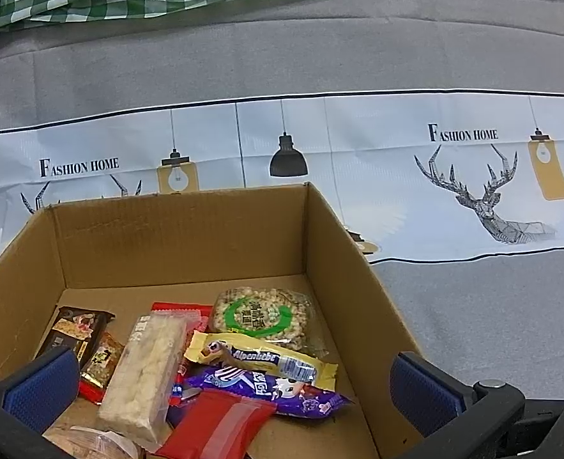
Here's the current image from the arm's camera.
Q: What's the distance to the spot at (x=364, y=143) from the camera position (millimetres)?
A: Approximately 752 mm.
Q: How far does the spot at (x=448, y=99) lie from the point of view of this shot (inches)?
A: 29.6 in from the camera.
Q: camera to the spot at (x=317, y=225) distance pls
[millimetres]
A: It's 451 mm away.
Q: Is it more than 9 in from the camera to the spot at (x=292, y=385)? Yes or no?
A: yes
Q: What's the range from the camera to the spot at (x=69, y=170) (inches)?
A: Roughly 26.8 in from the viewpoint.
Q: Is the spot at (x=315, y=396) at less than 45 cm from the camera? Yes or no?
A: yes
